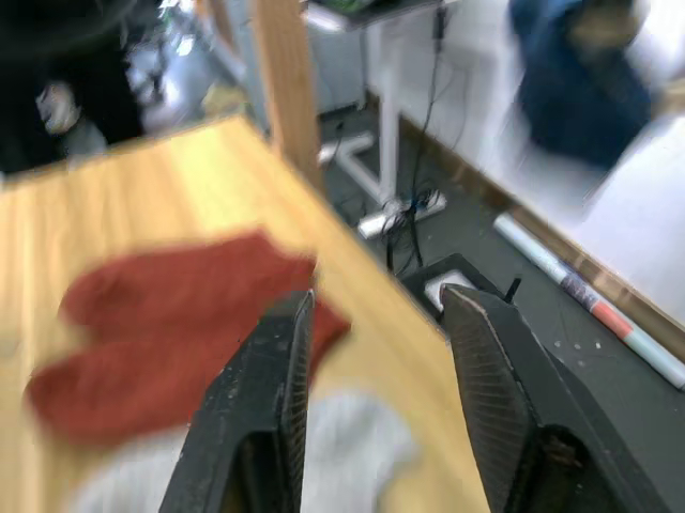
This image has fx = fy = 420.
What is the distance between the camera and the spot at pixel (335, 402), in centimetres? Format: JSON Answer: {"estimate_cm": 24}
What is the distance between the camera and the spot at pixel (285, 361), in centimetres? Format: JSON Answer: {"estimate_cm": 7}
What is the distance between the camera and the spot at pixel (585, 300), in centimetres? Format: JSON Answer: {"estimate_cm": 130}
